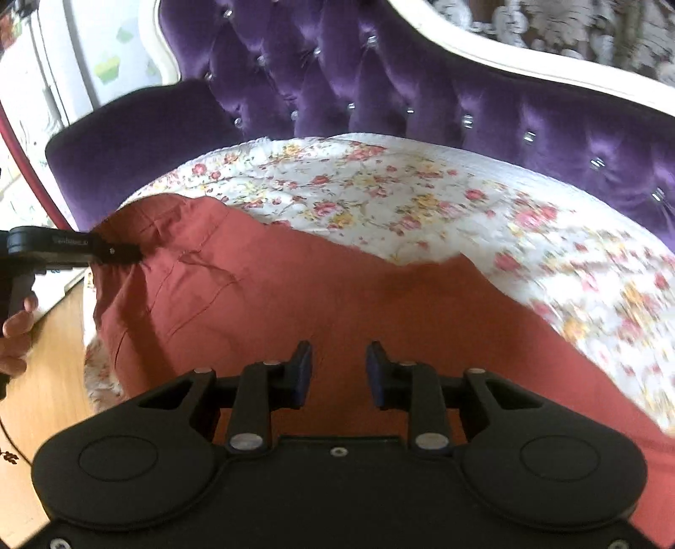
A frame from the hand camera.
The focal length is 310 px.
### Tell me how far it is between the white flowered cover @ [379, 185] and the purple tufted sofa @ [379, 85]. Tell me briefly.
Somewhere around 202 millimeters.

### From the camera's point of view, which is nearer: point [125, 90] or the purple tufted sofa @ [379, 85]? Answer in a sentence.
The purple tufted sofa @ [379, 85] is closest.

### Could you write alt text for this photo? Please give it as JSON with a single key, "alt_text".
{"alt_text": "A black gripper in front of a rust-red cloth on a floral cover, with a purple tufted velvet backrest behind and a hand holding another black device at the left."}

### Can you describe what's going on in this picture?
A black gripper faces a rust-red cloth spread over a white floral cover, with a purple tufted velvet backrest trimmed in white behind it. On the left, a hand holds a second black device whose tip is at the edge of the red cloth. A light wood-toned floor shows at the lower left.

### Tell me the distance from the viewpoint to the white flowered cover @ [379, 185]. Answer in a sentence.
It's about 362 millimeters away.

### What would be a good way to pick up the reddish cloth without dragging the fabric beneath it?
Pinch only the red cloth at a raised fold or loose edge, then lift it gently straight up.

